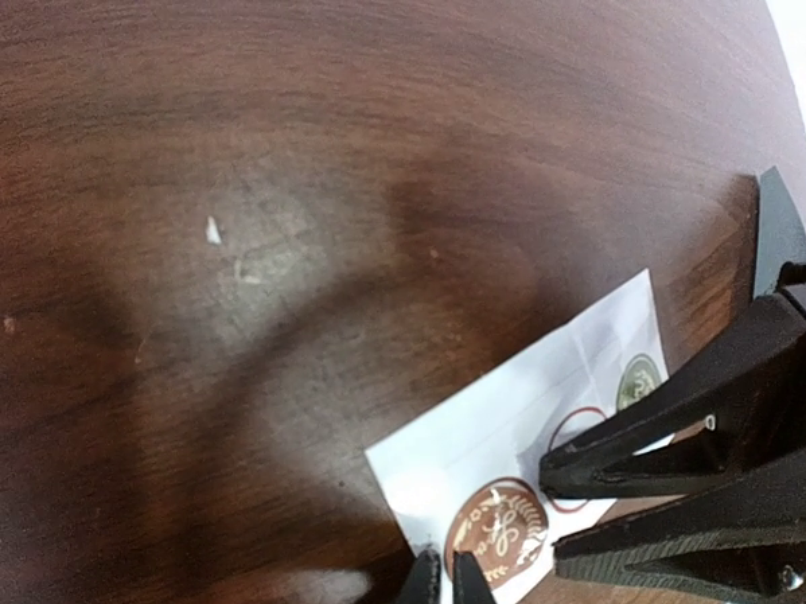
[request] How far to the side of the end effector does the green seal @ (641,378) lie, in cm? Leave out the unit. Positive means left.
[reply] -6.7
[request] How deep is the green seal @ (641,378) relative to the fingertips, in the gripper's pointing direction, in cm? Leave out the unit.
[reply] 6.4
